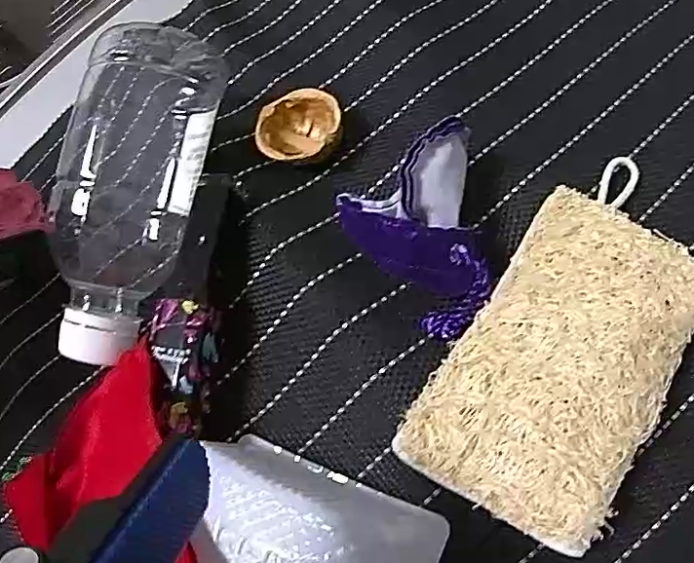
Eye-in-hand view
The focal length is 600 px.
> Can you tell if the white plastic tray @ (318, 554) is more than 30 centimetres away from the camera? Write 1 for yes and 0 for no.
0
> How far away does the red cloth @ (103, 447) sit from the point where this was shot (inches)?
7.6 inches
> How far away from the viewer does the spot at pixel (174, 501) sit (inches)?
3.9 inches
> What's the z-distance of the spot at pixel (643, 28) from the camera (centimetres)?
22.0 centimetres
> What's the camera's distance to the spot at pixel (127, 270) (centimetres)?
21.3 centimetres
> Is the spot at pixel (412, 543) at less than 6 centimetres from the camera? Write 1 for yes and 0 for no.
0
